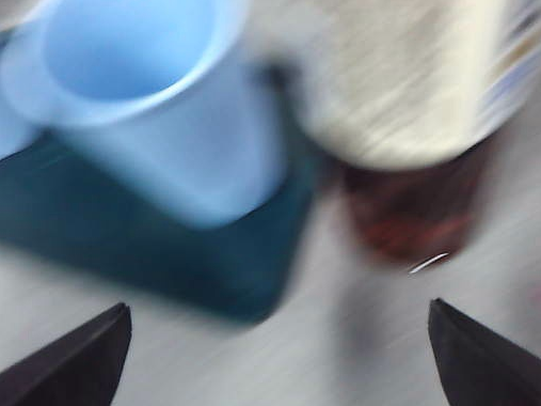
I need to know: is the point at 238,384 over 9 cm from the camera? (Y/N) Y
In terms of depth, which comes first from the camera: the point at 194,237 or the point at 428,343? the point at 428,343
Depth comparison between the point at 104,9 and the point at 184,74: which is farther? the point at 184,74
